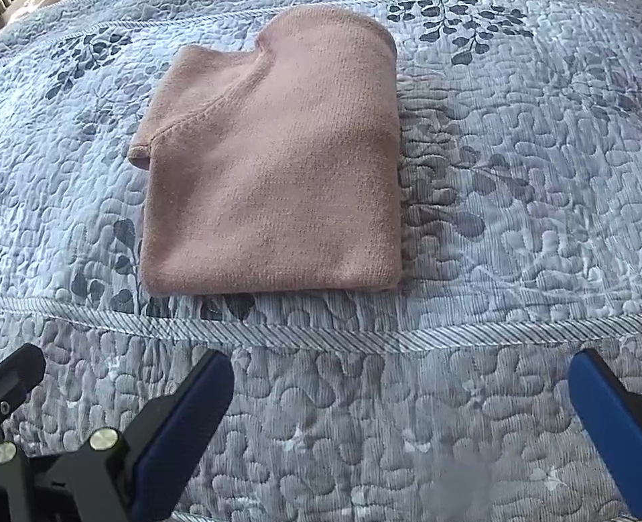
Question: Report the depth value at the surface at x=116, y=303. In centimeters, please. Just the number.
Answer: 34.3

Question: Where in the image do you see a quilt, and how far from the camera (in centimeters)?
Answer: x=602, y=204, 30.3 centimetres

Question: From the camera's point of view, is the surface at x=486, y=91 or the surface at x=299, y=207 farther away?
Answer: surface at x=486, y=91

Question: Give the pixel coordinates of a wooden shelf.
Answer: no wooden shelf visible

